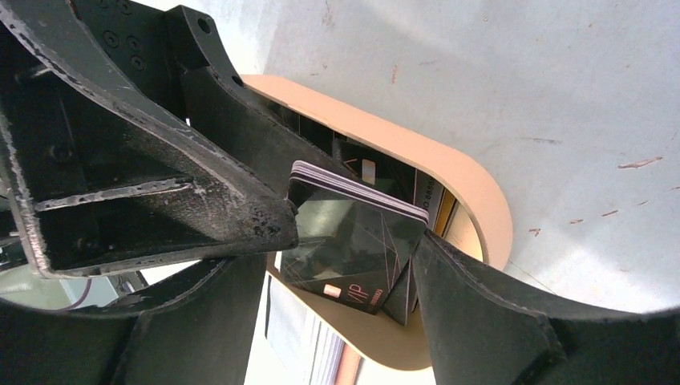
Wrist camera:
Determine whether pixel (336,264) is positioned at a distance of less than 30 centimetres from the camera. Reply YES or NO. YES
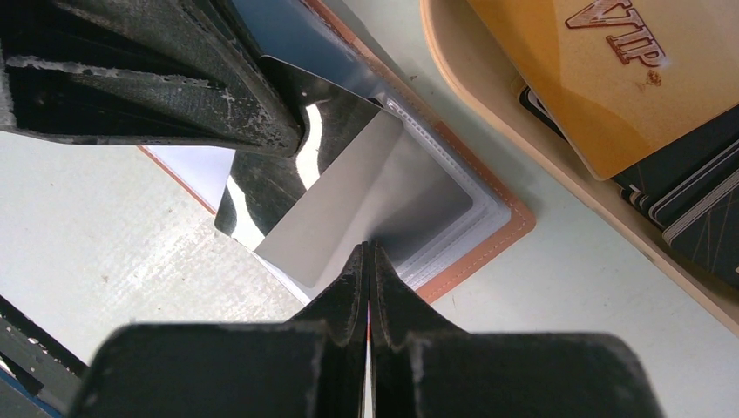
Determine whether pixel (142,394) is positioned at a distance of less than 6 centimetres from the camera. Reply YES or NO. YES
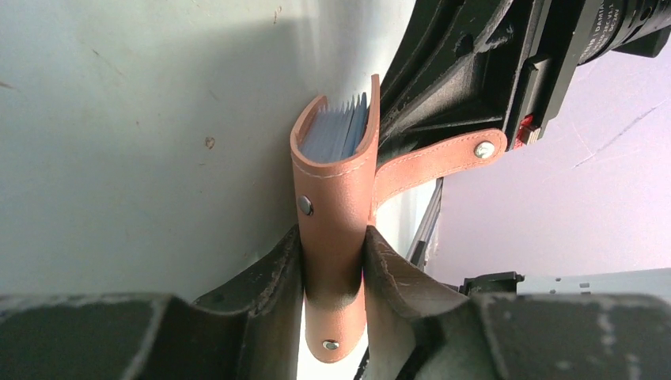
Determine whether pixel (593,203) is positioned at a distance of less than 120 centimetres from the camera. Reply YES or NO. YES
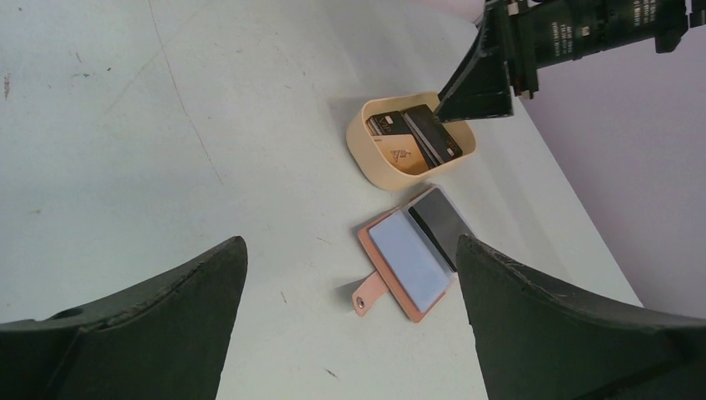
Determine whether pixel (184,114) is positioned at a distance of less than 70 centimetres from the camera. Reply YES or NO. YES
